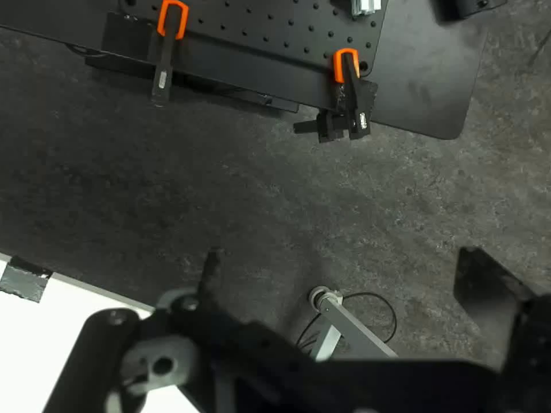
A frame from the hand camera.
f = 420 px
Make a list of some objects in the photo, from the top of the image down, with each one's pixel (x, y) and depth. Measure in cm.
1. black perforated metal plate: [309, 32]; 50.9 cm
2. orange black clamp: [350, 110]; 50.6 cm
3. gray metal stand: [333, 326]; 115.5 cm

